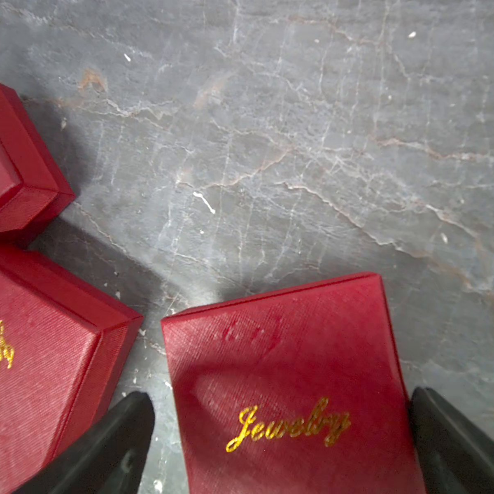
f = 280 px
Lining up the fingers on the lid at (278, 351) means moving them 0.1 inches left and 0.6 inches up.
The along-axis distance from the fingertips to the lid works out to 0.3 inches.
